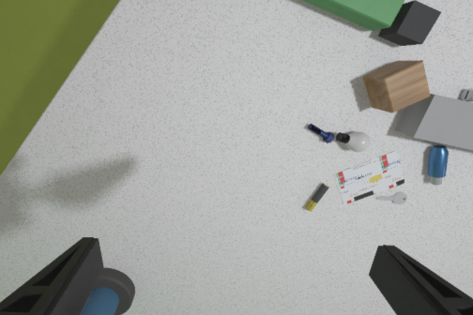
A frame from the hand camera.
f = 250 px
You point straight at the cube seen at 397,85 after moving seven inches to the right and two inches up.
The hand is nearer to either the key seen at 395,198 or the bolt seen at 322,133, and that one is the bolt.
For a straight-on approach to the cube seen at 411,24, shift the end effector eight inches to the right and four inches up.
Distance from the claw tips to the card seen at 370,177 is estimated at thirteen inches.
The lateral and vertical move bringing the gripper in line with the point at 461,97 is twelve inches to the right and one inch up.
For the fingers to line up with the bulb seen at 355,141, the hand should shift seven inches to the right.
Relative to the jaws, the side-to-side position of the battery seen at 316,197 is five inches to the right.
Seen from the wrist camera, the point at 250,15 sits off the gripper axis vertically, at four inches up.
